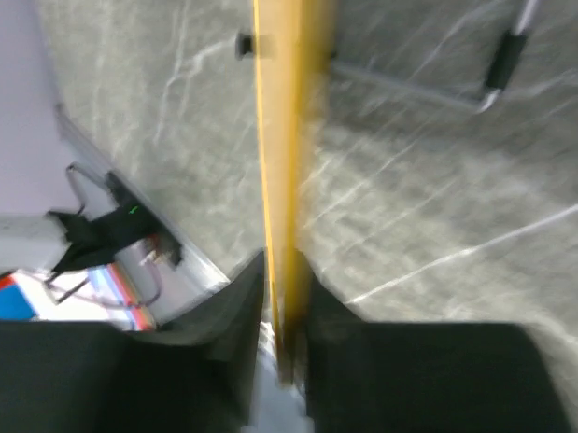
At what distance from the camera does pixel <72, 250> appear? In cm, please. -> 50.3 cm
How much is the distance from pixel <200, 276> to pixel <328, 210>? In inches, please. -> 12.2 in
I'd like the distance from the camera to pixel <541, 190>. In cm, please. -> 18.5 cm
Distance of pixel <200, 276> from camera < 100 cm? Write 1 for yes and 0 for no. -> 1
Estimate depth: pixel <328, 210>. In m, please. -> 0.300 m
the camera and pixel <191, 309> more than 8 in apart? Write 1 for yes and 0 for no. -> 0
